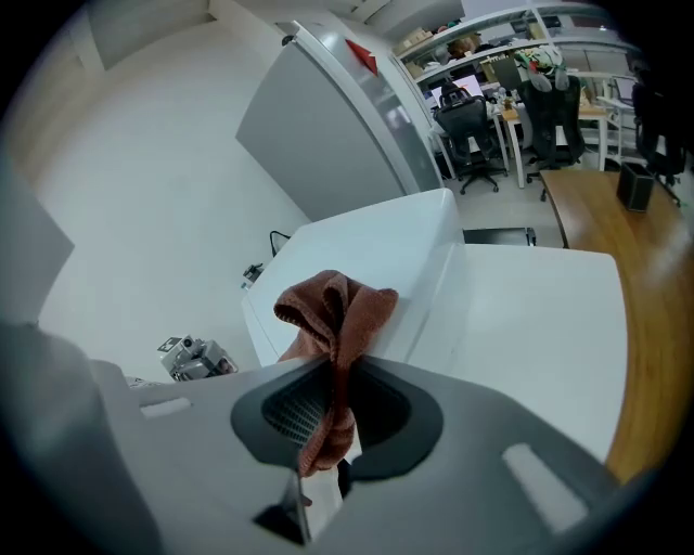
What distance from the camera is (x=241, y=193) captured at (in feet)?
2.294

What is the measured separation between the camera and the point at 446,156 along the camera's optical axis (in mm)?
1856

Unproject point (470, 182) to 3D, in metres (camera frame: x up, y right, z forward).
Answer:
(1.272, 1.699, 1.765)

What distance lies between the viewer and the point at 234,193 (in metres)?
0.680

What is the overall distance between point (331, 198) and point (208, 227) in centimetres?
60.1

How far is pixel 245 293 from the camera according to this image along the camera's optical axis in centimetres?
77.8

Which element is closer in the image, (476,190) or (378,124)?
(378,124)

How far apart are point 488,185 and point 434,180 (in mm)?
1819

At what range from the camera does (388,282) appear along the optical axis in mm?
153

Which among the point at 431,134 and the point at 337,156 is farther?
the point at 431,134

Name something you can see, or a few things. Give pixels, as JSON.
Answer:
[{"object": "microwave", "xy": [370, 244]}, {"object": "cloth", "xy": [336, 310]}]

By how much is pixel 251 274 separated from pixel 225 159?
61.1cm

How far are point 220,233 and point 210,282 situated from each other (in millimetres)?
243

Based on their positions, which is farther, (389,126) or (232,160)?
(232,160)

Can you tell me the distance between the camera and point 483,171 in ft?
5.450

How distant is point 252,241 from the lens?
771mm

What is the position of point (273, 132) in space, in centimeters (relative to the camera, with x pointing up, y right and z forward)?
(54.1, -27.7, 47.6)

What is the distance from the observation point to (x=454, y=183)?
6.570ft
